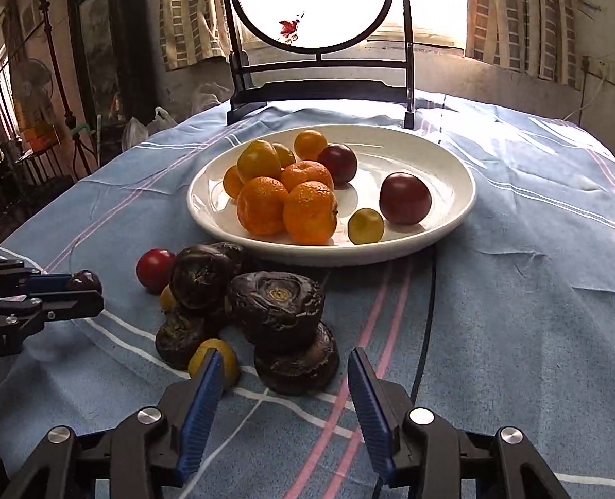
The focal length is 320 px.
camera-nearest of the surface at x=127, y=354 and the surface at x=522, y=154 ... The surface at x=127, y=354
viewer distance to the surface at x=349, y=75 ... 1160 mm
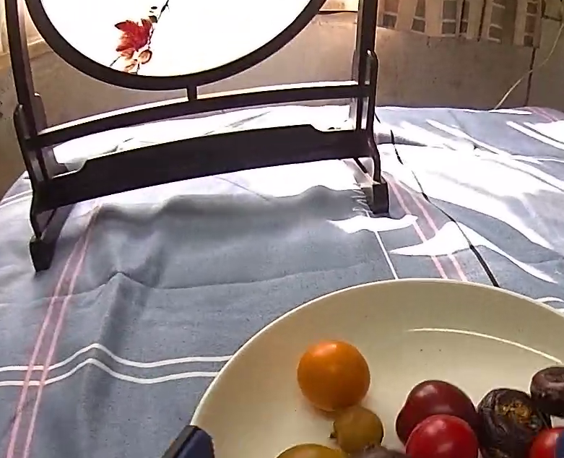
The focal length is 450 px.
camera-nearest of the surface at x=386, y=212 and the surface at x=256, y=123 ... The surface at x=386, y=212
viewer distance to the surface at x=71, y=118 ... 1080 mm
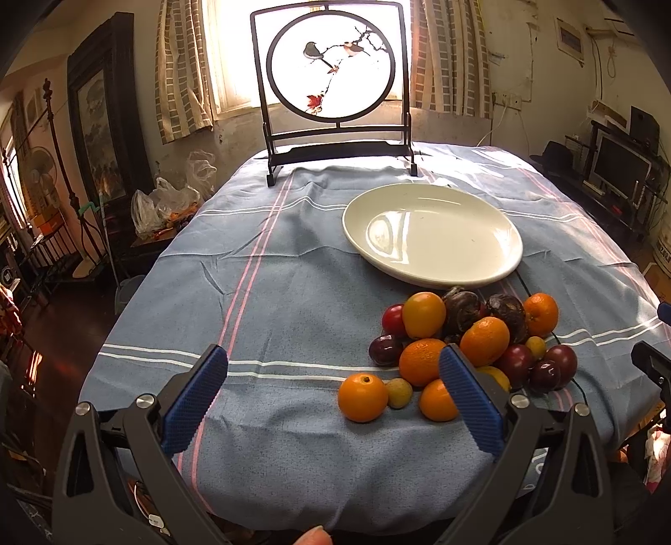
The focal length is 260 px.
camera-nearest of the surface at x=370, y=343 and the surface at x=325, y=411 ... The surface at x=325, y=411
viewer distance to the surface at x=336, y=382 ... 207 mm
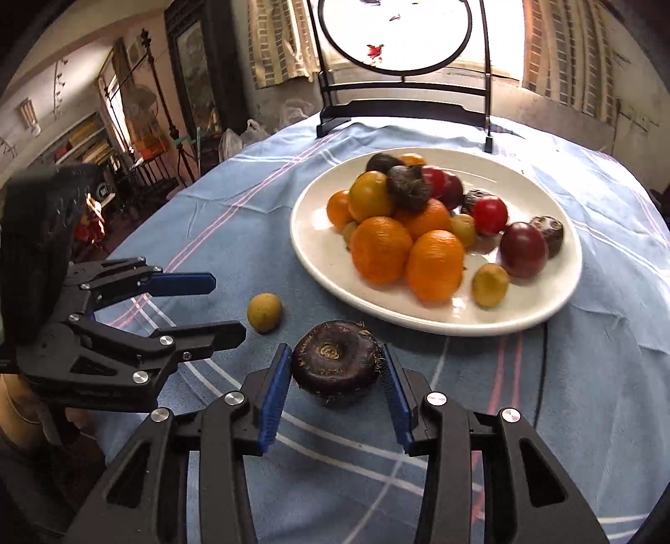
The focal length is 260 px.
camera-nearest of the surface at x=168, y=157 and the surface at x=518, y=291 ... The surface at x=518, y=291
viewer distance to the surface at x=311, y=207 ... 230 mm
